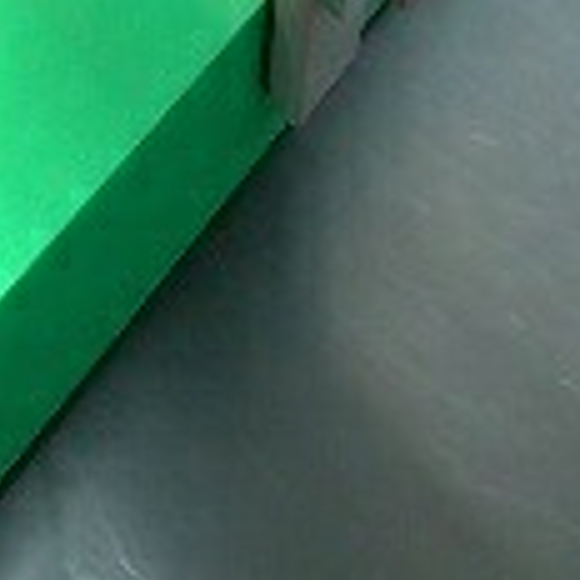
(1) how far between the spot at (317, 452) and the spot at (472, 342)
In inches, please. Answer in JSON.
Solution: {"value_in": 1.3}
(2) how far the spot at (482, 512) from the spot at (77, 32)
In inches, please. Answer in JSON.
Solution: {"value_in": 3.6}
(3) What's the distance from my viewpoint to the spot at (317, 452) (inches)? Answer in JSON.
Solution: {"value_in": 5.5}
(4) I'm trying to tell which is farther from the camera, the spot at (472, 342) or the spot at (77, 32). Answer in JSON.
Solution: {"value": "spot at (472, 342)"}
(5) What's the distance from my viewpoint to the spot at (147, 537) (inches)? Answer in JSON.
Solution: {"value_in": 5.2}
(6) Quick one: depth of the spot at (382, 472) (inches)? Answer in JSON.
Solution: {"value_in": 5.5}
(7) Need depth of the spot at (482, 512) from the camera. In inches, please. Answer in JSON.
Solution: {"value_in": 5.5}
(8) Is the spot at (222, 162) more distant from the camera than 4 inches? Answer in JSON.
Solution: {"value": true}
